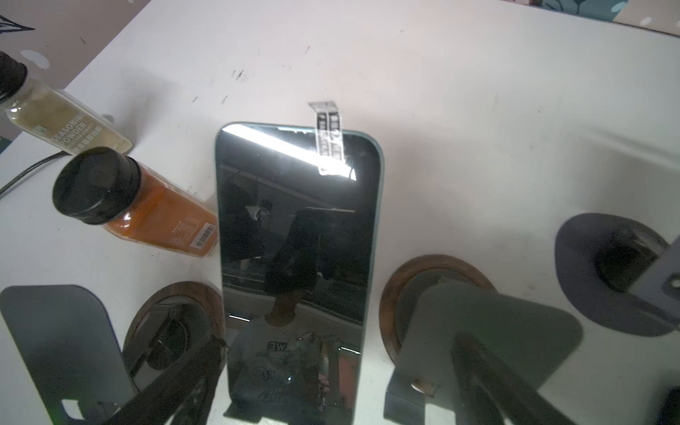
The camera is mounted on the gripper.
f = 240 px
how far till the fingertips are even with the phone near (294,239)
Approx. 2.6 cm
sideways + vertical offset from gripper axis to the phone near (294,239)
Left: 1.8 cm / up: 3.0 cm
